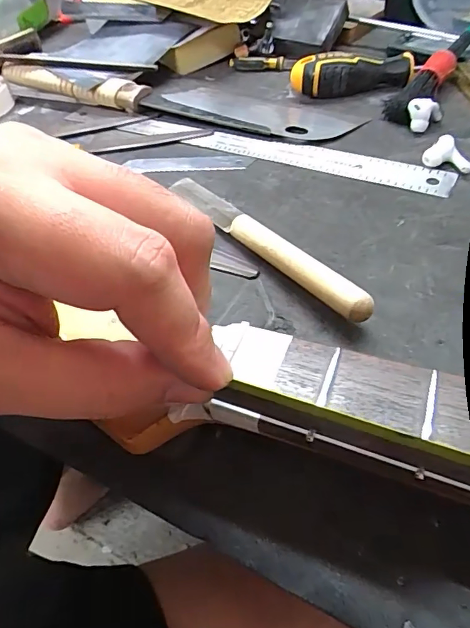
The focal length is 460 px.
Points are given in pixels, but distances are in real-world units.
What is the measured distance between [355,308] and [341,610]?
0.364ft

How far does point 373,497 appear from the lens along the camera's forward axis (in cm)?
16.2

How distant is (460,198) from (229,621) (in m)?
0.302

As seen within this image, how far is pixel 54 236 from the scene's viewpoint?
104 mm

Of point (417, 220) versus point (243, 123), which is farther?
point (243, 123)

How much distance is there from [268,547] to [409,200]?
0.706ft

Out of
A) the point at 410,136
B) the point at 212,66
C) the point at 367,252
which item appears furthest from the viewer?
the point at 212,66

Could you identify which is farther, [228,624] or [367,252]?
[228,624]

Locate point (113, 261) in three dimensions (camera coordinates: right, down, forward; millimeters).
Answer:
(-28, -12, 106)

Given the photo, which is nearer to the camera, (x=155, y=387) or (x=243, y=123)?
(x=155, y=387)

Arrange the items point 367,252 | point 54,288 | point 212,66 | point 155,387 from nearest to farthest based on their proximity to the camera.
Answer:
point 54,288 < point 155,387 < point 367,252 < point 212,66

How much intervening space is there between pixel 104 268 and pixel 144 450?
0.329 feet

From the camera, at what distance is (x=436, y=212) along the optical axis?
0.268 m

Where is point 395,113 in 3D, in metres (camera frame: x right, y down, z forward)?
(0.120, -0.150, 0.341)

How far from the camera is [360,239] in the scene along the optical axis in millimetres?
256

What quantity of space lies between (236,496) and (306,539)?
0.094 feet

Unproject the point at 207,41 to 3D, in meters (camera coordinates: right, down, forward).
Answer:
(-0.027, -0.261, 0.435)

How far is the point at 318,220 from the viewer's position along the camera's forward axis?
0.273 metres

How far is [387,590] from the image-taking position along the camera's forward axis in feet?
0.481

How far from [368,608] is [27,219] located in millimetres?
150

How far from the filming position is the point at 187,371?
132 mm

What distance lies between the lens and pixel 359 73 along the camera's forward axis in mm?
366

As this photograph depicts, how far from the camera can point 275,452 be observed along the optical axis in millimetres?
179
